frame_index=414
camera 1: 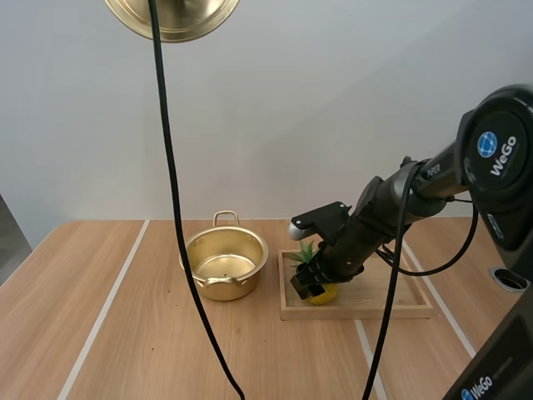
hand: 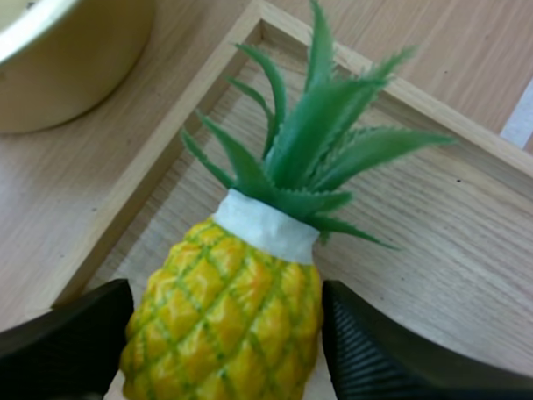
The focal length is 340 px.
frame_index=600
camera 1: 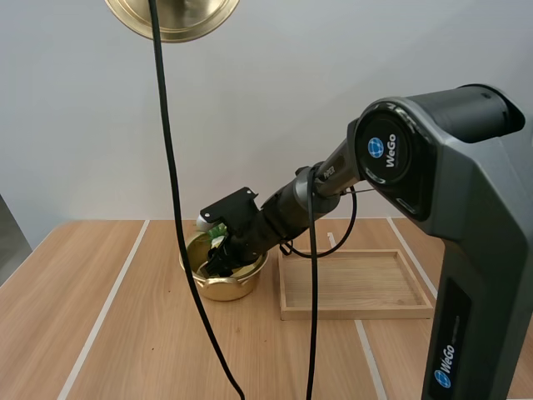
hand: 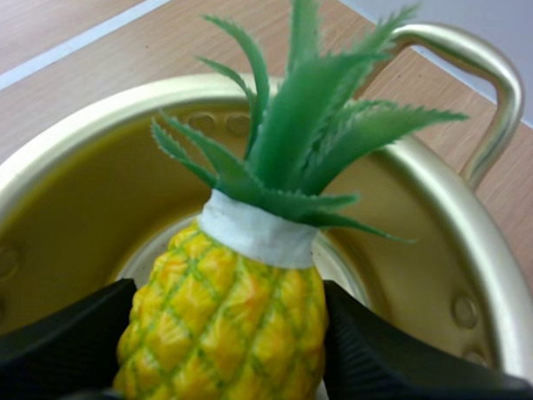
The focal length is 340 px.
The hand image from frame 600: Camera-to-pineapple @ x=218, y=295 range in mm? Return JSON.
{"answer_mm": 78}
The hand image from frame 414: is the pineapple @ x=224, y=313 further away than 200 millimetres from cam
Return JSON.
{"answer": false}
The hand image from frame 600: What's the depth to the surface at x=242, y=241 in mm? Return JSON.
{"answer_mm": 86}
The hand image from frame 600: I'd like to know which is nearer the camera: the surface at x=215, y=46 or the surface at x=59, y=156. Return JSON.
{"answer": "surface at x=59, y=156"}
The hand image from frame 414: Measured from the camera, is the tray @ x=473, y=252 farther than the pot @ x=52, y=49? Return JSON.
{"answer": true}
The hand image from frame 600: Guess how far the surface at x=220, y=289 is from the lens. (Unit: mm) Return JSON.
{"answer_mm": 78}
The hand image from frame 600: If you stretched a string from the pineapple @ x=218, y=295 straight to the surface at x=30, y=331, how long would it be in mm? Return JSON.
{"answer_mm": 43}
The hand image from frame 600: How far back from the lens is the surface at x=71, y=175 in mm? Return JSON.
{"answer_mm": 117}
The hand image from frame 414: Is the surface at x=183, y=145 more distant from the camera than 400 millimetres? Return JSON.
{"answer": false}
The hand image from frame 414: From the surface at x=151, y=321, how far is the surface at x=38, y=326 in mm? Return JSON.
{"answer_mm": 25}
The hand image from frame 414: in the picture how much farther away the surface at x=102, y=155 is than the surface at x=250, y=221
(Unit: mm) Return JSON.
{"answer_mm": 70}
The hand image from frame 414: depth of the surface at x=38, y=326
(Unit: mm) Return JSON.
{"answer_mm": 77}
